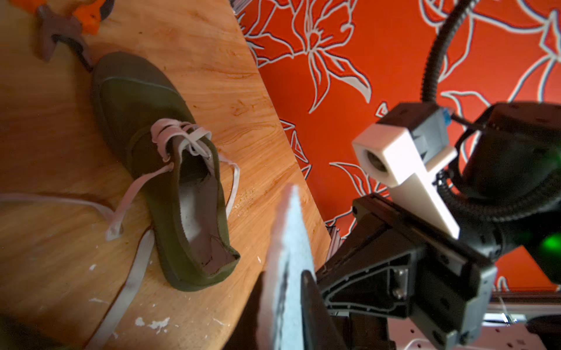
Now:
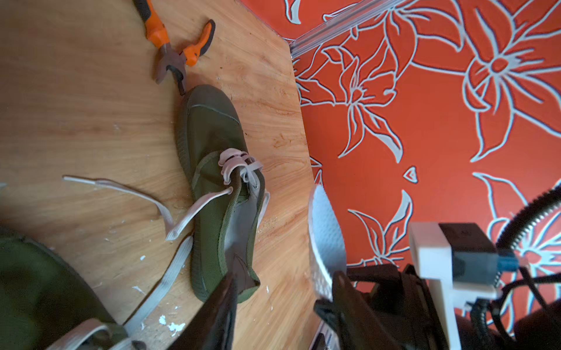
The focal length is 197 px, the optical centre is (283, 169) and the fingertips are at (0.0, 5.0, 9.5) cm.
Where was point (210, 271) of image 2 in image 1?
[176, 258]
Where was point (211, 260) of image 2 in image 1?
[173, 246]
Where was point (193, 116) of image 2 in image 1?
[107, 92]
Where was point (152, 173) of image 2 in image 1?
[76, 172]
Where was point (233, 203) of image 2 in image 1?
[176, 179]
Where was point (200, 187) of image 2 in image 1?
[138, 173]
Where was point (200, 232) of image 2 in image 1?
[155, 222]
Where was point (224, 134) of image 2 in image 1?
[155, 106]
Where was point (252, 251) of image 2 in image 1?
[228, 227]
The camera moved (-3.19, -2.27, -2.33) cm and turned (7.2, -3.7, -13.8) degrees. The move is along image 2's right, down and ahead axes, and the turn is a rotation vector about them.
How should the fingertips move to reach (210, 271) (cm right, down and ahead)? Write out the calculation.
In image 1: (176, 258)
Lens distortion: small
Corrected for the turn = (176, 258) rotated by (-7.2, 3.7, 13.8) degrees = (165, 257)
Parallax in x = 165 - 210 = -45 px
Pixels from centre = 165 - 283 = -118 px
Depth = (focal length · move right - pixels from centre · move ahead) / parallax = (197 · (-3.19) - (-118) · (-2.33)) / (-45) = (-628.43 - 274.94) / (-45) = -903.37 / (-45) = 20.1 cm
Right of the camera ≈ -7.5 cm
Down from the camera ≈ 9.8 cm
Offset = (right, down, depth) - fingertips = (-7.5, 9.8, 20.1) - (0.0, 5.0, 9.5) = (-7.5, 4.8, 10.6) cm
If I closed now, would that point be between the fingertips? no
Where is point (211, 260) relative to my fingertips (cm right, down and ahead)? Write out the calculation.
In image 1: (173, 246)
Lens distortion: small
Corrected for the turn = (173, 246) rotated by (-7.2, 3.7, 13.8) degrees = (166, 244)
Parallax in x = 166 - 211 = -45 px
Pixels from centre = 166 - 283 = -117 px
Depth = (focal length · move right - pixels from centre · move ahead) / parallax = (197 · (-3.19) - (-117) · (-2.33)) / (-45) = (-628.43 - 272.61) / (-45) = -901.04 / (-45) = 20.0 cm
Right of the camera ≈ -7.3 cm
Down from the camera ≈ 8.6 cm
Offset = (right, down, depth) - fingertips = (-7.3, 8.6, 20.0) - (0.0, 5.0, 9.5) = (-7.3, 3.6, 10.5) cm
If I closed now, would that point be between the fingertips? no
